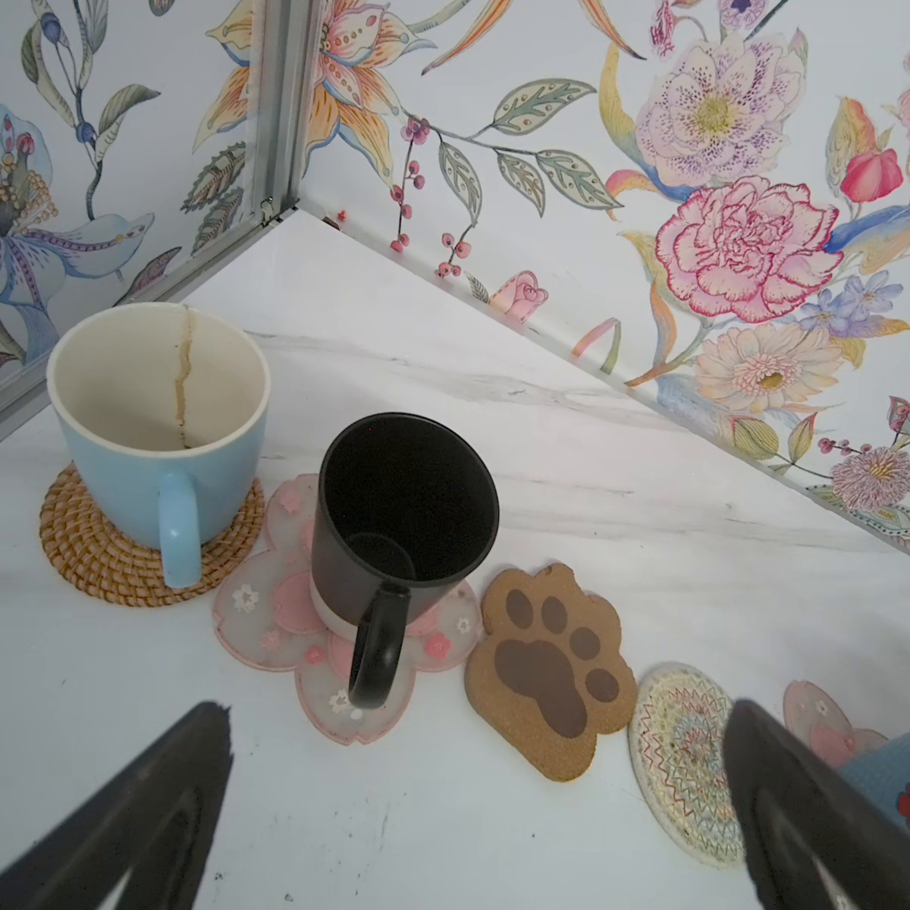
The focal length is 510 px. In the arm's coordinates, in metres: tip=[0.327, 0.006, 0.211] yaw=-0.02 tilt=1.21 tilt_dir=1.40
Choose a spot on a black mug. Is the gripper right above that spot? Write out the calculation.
Black mug: at (401, 513)
Where the gripper would land: (312, 847)
Offset right in the picture: about 0.017 m
Offset up in the picture: about 0.149 m
Picture right, in the arm's axes = (cos(yaw), sin(yaw)) = (cos(-0.02), sin(-0.02)) = (1.000, -0.020)
Picture up, in the arm's axes = (-sin(yaw), cos(yaw)) = (0.020, 1.000)
Move = offset right * picture right + offset up * picture up = 0.017 * (1.000, -0.020) + 0.149 * (0.020, 1.000) = (0.020, 0.149) m
Goal = tip + move = (0.327, 0.006) + (0.020, 0.149) = (0.347, 0.155) m
Distance to move = sqrt(0.020^2 + 0.149^2) = 0.150 m
Lined up (within 0.02 m)? 0.150 >= 0.02, so no
